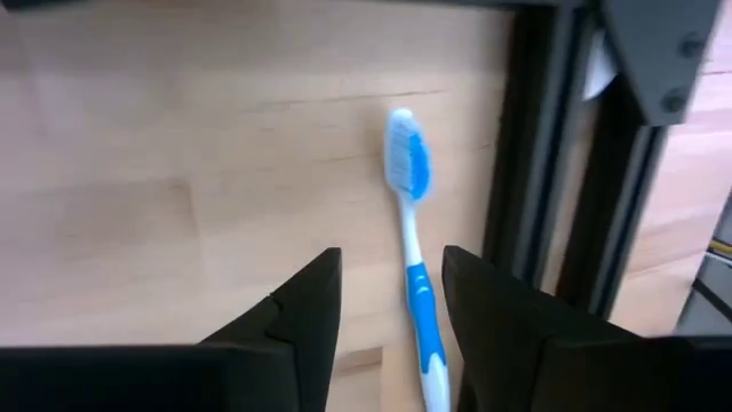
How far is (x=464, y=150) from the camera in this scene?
0.149 metres

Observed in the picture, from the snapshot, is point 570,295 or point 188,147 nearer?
point 188,147

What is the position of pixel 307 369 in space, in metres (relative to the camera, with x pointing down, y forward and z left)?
(0.030, 0.067, 0.010)

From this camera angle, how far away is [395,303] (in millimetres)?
165

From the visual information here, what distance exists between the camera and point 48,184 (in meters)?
0.103

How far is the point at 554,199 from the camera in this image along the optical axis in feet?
0.491

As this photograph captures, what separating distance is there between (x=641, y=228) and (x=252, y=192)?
0.710 ft

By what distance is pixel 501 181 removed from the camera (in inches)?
6.12

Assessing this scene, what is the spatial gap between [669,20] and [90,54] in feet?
0.622

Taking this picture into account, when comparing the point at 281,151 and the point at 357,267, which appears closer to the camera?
the point at 281,151

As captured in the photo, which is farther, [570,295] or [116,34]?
[570,295]

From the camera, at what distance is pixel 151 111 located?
106 mm

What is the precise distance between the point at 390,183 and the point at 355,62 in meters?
0.043

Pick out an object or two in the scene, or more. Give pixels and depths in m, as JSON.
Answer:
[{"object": "blue toothbrush", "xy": [413, 263], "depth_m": 0.155}]

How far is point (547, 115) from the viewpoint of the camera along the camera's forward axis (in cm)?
13.5

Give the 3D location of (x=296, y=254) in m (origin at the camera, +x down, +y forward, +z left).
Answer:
(0.019, 0.138, 0.025)

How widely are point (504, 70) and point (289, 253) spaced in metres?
0.108

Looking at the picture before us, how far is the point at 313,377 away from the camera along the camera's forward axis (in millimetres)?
73
